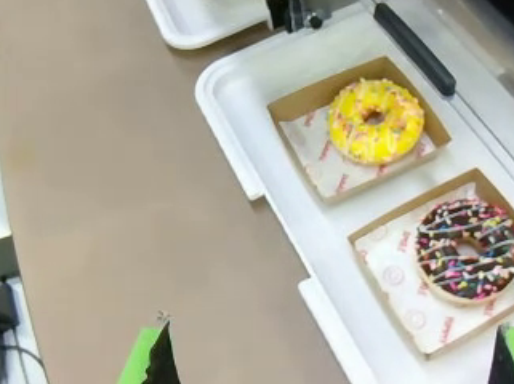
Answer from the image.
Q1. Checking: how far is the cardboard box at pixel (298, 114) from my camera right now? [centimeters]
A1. 60.3 centimeters

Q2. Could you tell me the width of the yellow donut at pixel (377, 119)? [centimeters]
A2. 9.4 centimeters

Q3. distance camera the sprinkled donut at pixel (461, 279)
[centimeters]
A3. 46.3 centimeters

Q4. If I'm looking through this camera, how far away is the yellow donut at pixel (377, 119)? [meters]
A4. 0.565 meters

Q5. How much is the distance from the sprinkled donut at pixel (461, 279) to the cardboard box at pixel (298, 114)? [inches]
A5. 9.7 inches

